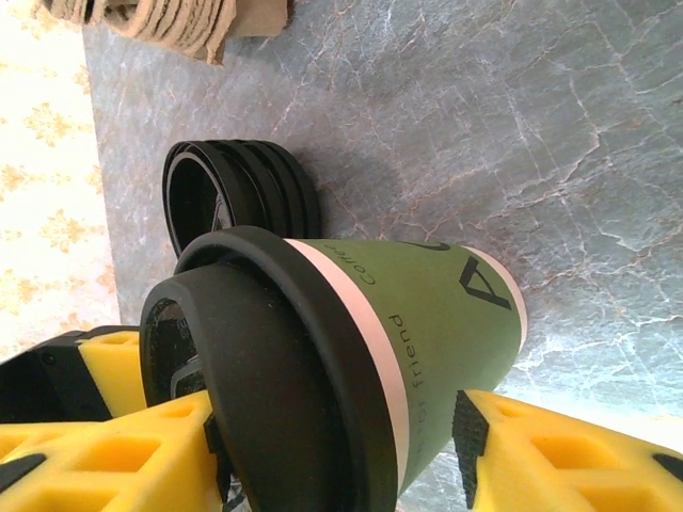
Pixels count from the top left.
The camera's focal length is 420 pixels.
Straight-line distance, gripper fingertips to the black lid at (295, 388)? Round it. 2 centimetres from the fingertips.
